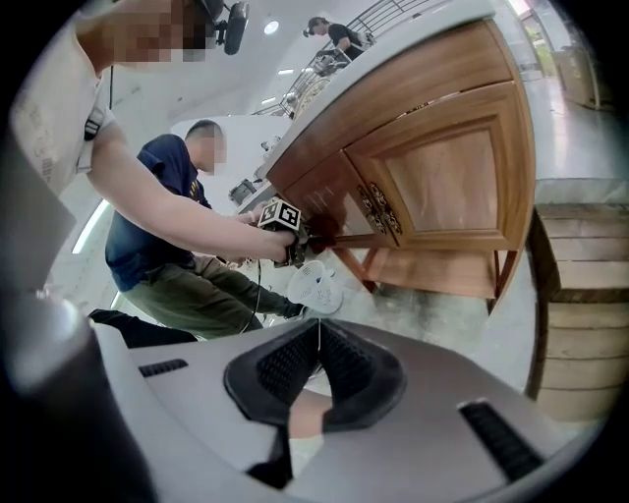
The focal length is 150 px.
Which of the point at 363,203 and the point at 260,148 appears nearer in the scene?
the point at 363,203

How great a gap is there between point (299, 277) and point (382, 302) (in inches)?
19.82

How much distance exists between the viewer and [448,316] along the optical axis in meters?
0.441

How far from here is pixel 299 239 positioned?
1.224ft

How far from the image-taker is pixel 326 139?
0.764ft

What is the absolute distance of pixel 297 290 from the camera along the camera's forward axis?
0.879 m

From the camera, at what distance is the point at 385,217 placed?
310mm

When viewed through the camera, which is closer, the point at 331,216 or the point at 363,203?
the point at 363,203

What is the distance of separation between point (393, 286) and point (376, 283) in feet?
0.326

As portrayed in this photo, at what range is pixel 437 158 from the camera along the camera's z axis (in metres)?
0.160

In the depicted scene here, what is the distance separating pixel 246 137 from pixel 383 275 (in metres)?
4.217

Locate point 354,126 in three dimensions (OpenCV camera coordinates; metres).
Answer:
(0.055, -0.190, 0.189)

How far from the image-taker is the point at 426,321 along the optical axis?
49.5cm

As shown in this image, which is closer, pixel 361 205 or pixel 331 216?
pixel 361 205

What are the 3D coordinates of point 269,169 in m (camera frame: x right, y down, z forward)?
(-0.138, -0.225, 0.381)

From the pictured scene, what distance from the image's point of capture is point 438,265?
0.477 m

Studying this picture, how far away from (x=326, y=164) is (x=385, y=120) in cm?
14.3
